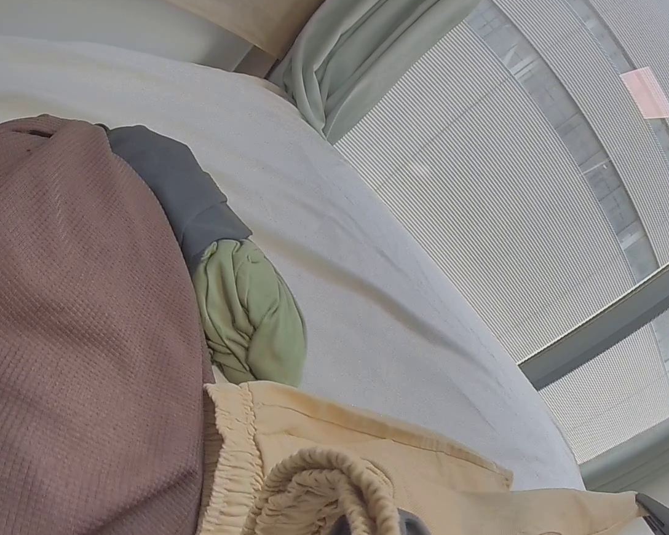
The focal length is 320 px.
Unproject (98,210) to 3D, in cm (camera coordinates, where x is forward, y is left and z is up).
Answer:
(15.9, 12.9, 3.7)

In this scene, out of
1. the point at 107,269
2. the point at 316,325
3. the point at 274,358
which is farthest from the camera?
the point at 316,325

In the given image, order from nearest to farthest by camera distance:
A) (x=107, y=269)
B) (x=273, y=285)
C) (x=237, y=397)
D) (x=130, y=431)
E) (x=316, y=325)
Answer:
1. (x=130, y=431)
2. (x=107, y=269)
3. (x=237, y=397)
4. (x=273, y=285)
5. (x=316, y=325)

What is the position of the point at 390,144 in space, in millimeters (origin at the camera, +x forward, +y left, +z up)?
(1144, -191, 451)

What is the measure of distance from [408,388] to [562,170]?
1134 mm

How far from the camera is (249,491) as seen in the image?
131 mm

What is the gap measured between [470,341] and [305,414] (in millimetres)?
667

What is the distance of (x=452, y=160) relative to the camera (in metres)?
1.118

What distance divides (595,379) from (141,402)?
1.696m

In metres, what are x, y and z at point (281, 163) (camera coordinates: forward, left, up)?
(0.579, 0.095, 0.189)

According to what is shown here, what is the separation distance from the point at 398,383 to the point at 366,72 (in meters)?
0.943

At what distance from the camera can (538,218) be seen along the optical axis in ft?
3.634

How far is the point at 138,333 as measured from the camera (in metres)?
0.150

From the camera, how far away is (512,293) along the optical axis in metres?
1.225

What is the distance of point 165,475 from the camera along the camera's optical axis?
0.111 m

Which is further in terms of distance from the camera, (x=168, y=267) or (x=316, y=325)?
(x=316, y=325)

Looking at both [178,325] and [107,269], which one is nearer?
[107,269]

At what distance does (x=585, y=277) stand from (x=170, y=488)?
5.006ft

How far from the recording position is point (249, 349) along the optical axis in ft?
0.714

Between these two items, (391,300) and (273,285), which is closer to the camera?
(273,285)

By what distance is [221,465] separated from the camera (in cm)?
13.4

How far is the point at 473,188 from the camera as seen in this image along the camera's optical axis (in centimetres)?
113.4

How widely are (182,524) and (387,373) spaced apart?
291 mm
